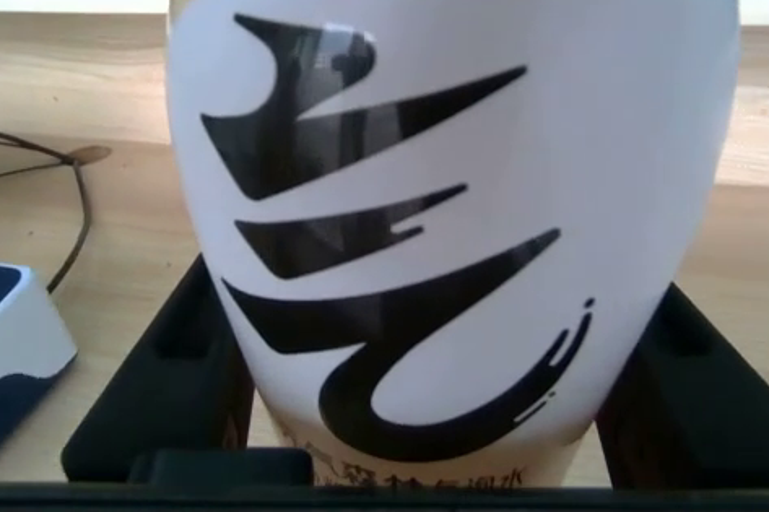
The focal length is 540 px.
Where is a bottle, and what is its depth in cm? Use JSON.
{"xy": [451, 205], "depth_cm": 5.8}
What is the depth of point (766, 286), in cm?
34.1
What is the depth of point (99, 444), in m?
0.07
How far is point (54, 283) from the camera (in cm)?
36.2
